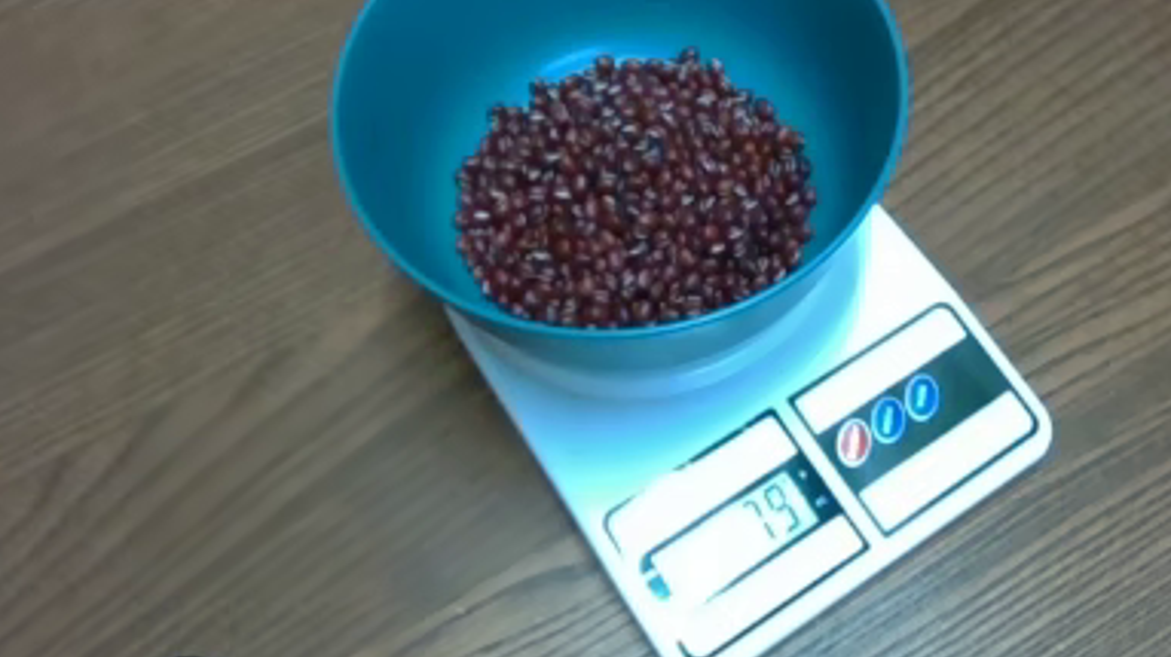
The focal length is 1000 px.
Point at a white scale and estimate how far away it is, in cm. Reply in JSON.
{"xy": [762, 472], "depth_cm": 32.7}
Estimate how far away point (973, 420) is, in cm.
33.6
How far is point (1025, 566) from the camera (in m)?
0.33
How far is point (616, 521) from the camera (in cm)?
32.0
